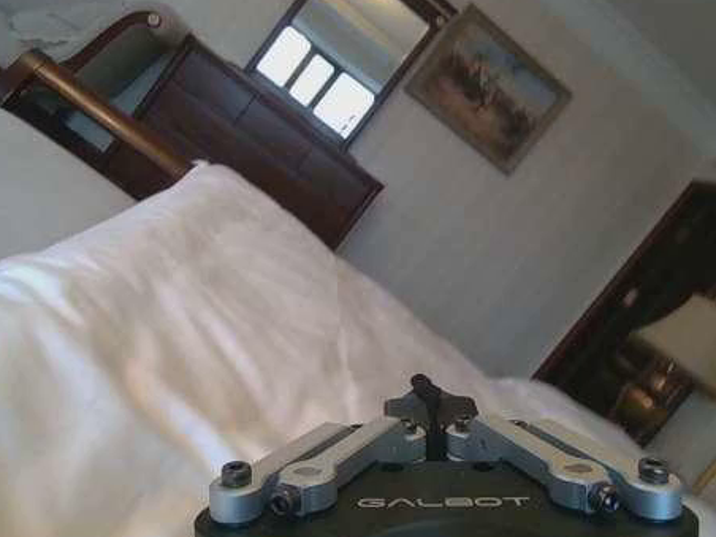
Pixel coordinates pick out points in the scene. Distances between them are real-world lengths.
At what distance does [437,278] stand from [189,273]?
3.176 meters

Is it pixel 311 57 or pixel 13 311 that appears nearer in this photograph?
pixel 13 311

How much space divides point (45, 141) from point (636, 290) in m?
3.358

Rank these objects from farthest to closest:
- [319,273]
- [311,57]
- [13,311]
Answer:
[311,57], [319,273], [13,311]

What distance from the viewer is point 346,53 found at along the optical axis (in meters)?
3.440

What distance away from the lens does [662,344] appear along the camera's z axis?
2508mm

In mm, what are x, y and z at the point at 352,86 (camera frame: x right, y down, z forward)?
(-27, -1012, 3478)

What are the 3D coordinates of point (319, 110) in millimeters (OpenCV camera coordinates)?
(-211, -879, 3486)

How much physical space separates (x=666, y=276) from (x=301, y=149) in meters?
2.336

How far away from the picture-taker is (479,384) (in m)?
1.359

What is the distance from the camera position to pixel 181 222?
87.9cm

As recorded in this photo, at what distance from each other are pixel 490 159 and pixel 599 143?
688mm

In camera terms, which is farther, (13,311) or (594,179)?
(594,179)

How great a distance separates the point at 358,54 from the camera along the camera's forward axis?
3.446 meters

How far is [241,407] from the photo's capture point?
48.0 centimetres

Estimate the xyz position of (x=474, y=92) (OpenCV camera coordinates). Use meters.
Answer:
(0.671, -1.009, 3.555)

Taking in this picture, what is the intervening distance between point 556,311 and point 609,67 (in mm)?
1502

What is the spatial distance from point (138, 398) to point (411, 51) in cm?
336.4

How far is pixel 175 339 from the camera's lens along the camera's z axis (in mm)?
504

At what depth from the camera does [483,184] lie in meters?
3.674

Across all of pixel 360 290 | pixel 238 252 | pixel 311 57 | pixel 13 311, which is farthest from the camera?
pixel 311 57

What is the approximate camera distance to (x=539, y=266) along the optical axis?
149.87 inches

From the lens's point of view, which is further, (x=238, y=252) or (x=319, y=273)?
(x=319, y=273)
